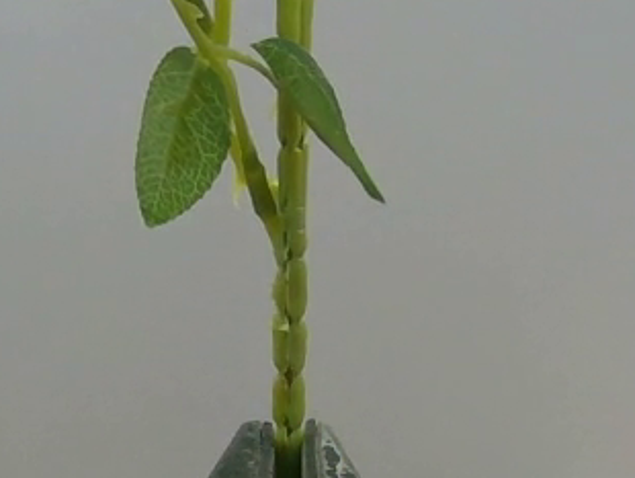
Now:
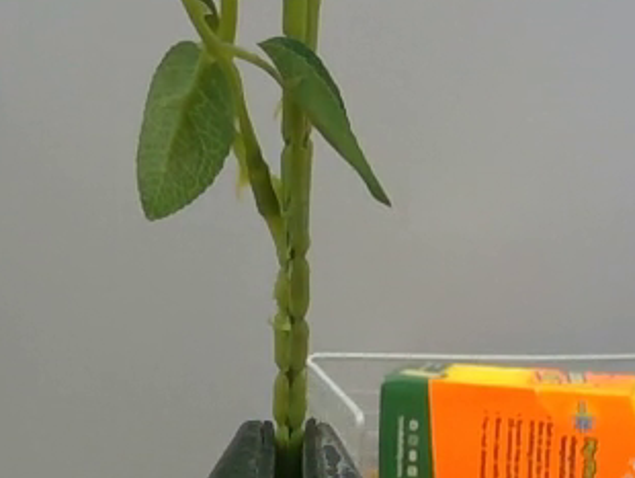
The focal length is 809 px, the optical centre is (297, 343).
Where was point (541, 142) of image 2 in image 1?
out of view
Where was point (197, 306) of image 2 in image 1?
[450, 442]
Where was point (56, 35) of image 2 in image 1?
[367, 205]
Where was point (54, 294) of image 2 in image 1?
[334, 413]
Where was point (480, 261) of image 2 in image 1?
out of view
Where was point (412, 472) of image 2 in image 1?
out of view
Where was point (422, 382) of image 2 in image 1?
out of view
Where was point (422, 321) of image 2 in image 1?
out of view
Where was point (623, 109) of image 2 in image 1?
out of view
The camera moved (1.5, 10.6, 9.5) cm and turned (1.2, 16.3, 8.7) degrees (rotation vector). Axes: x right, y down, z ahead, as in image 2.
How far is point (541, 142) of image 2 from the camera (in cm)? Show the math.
Same point in image 1: out of view, so can't triangulate
Depth by eye: about 54.9 cm
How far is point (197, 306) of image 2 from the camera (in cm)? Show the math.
Same point in image 1: (450, 442)
Lens distortion: small
With the camera's turn undone = (450, 442) rotated by (-1.2, -16.3, -8.7) degrees = (233, 451)
Parallax in y = 451 - 306 = 145 px
Pixels from centre = 451 - 343 = 108 px
Depth = (focal length * move down - pixels from centre * move ahead) / parallax = (809 * 10.6 - 108 * 9.5) / 145 = (8575.4 - 1026) / 145 = 7549.4 / 145 = 52.1 cm
